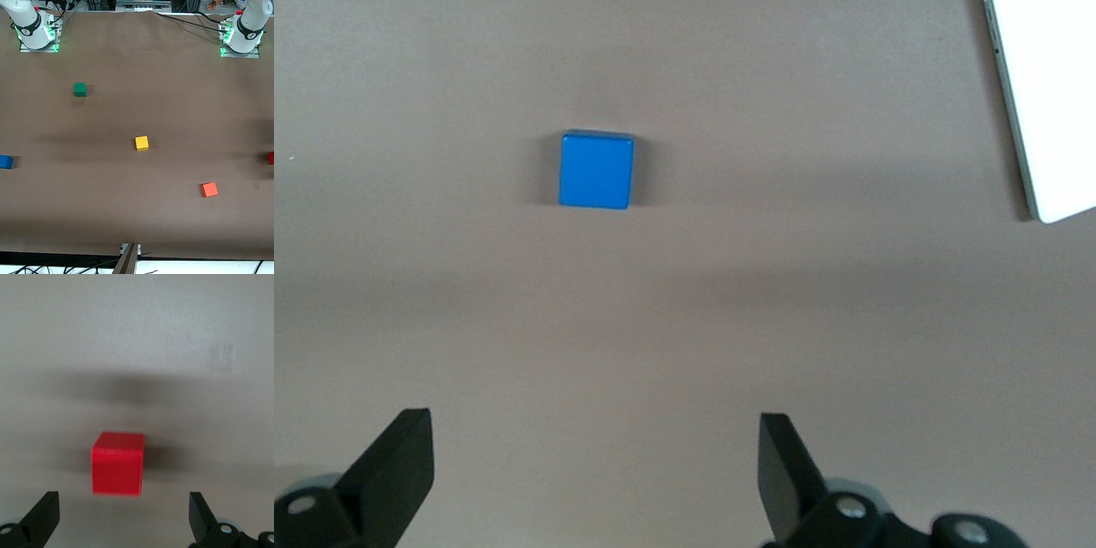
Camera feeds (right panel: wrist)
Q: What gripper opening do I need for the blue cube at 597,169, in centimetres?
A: Close to 5.1 centimetres.
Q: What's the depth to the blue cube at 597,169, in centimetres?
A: Its depth is about 38.8 centimetres.
